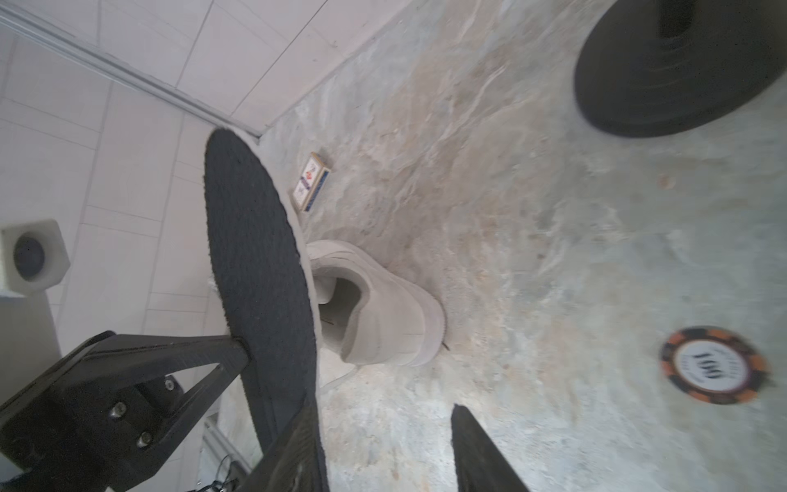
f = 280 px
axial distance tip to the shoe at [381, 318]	12.0 cm
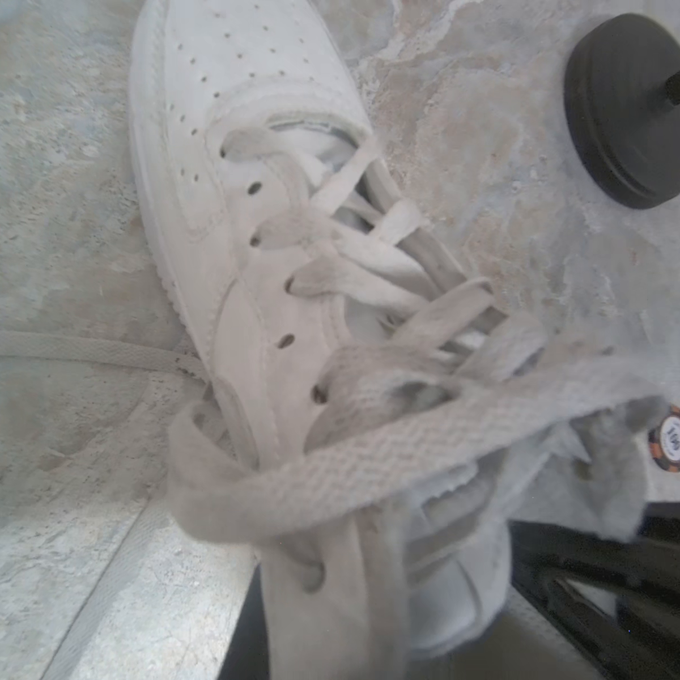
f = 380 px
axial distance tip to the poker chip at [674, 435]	12.7 cm
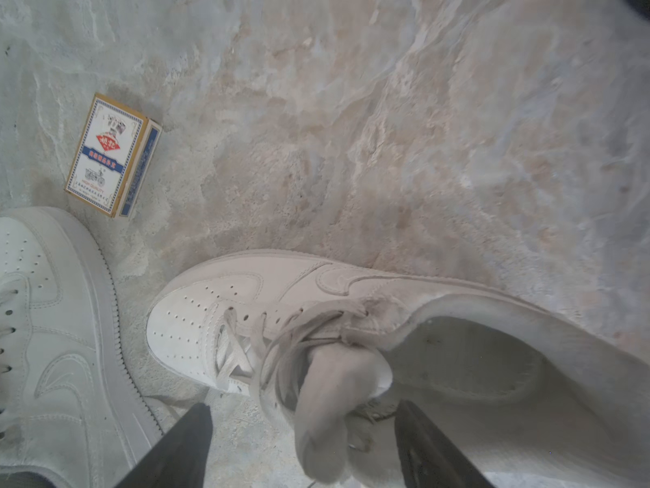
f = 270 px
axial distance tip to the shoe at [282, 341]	2.7 cm
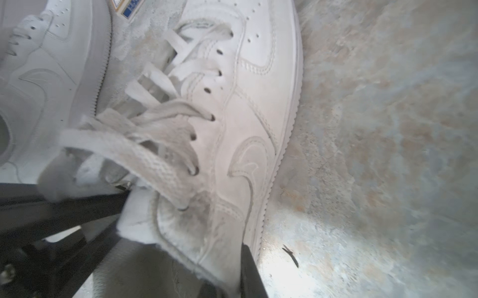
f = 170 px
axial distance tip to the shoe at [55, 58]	18.4 cm
